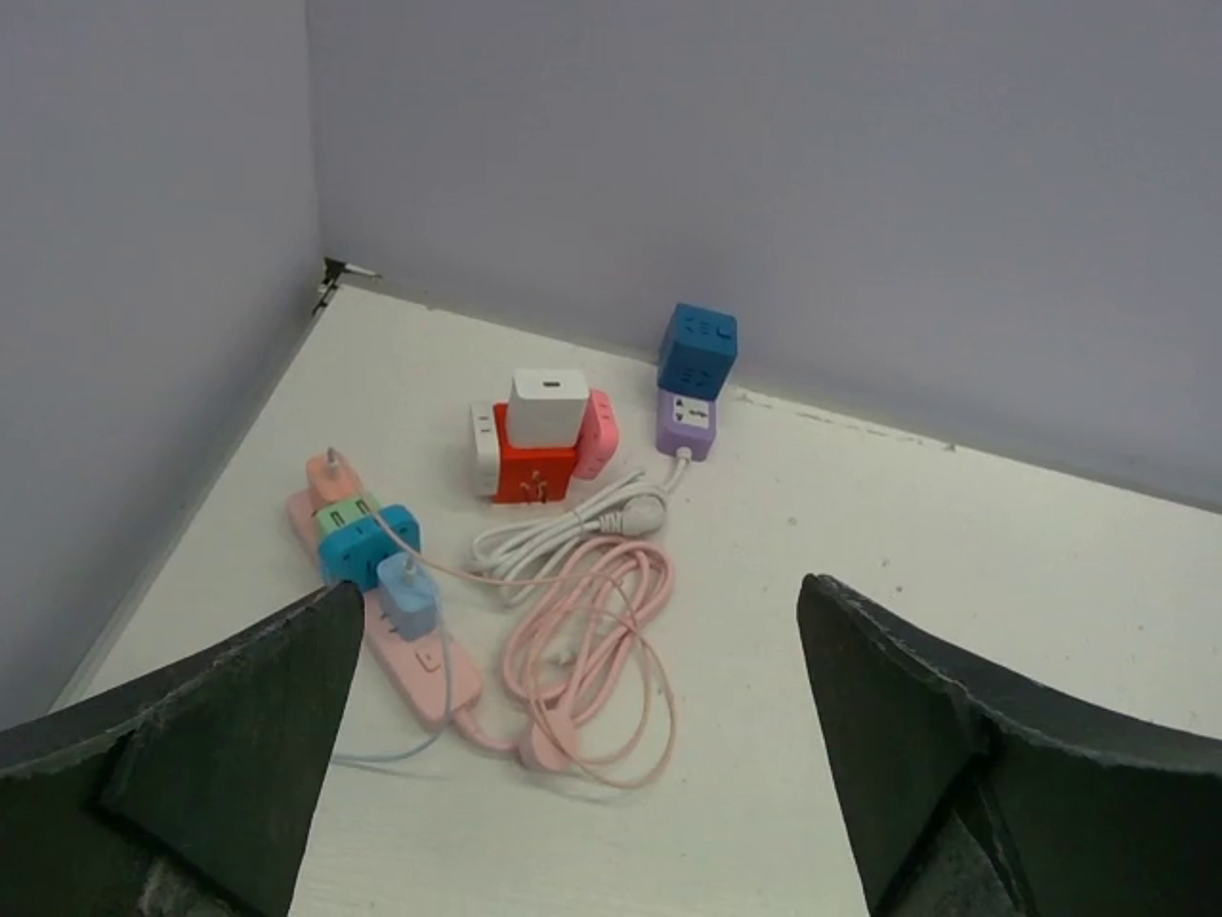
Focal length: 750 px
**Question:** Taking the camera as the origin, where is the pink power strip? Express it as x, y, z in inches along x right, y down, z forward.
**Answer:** -5.4, 5.2, 18.9

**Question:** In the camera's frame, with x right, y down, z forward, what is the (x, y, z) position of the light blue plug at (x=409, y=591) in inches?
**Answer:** -5.3, 3.1, 18.3

